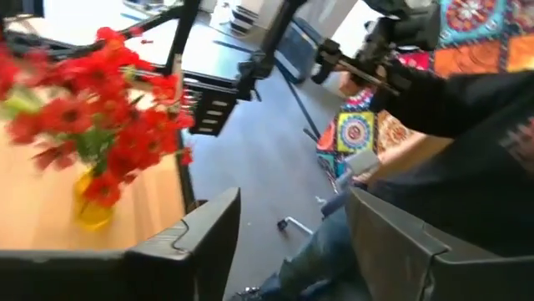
Give me the side offset to the red flowers at <92, 109>, measured from the fingertips. (Unit: cm) No need to be exact.
=> Left by 17cm.
Approach-axis distance from fingertips to the red flowers at <92, 109>, please. (Unit: cm) No need to be exact.
=> 14cm.
